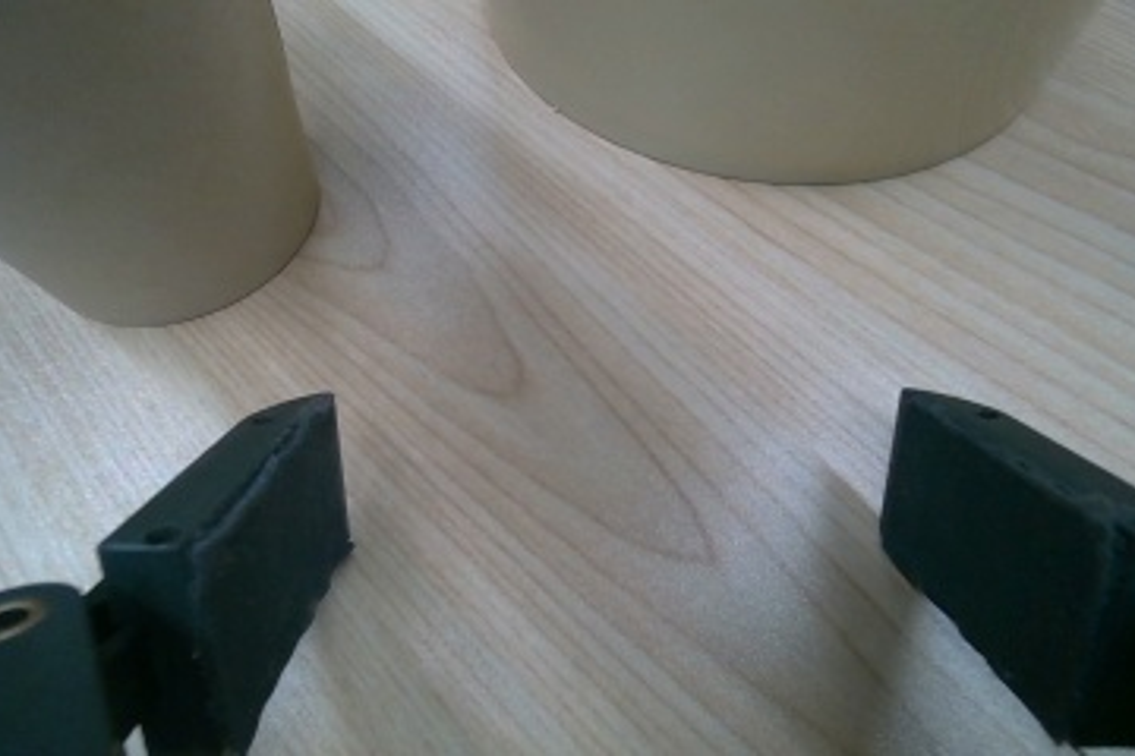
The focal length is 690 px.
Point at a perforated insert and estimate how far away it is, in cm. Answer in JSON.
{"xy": [789, 80], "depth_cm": 11.8}
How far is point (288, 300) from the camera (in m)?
0.122
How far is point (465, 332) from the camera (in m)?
0.119
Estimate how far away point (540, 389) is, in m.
0.114
